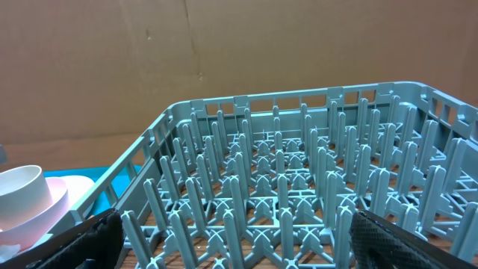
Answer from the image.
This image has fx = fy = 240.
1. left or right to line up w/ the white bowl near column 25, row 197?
In the photo, the white bowl near column 25, row 197 is found to the left of the gripper.
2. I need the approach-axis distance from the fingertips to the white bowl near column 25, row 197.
The along-axis distance from the fingertips to the white bowl near column 25, row 197 works out to 175 mm.
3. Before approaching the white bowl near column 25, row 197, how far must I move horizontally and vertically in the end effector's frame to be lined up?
To center the white bowl near column 25, row 197 on the tool axis, the gripper moves 276 mm to the left and 134 mm down.
